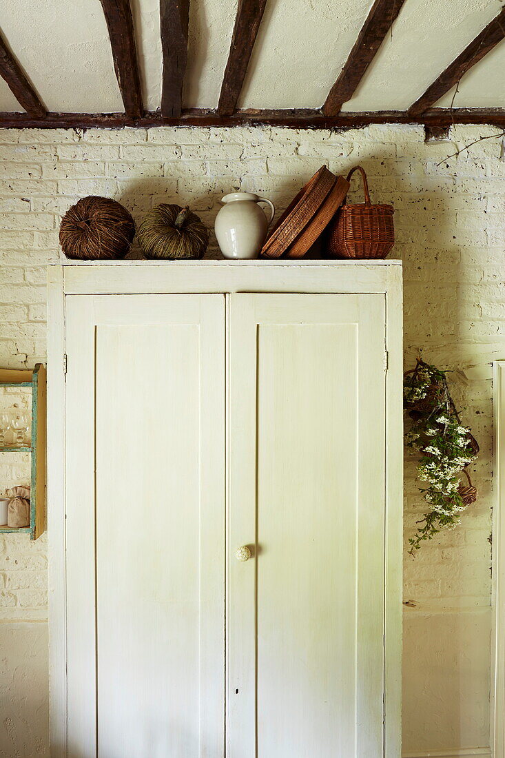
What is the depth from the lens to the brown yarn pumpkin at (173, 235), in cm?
168.6
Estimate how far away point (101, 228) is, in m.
1.666
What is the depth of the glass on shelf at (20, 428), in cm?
193.5
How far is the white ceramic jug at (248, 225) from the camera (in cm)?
164.2
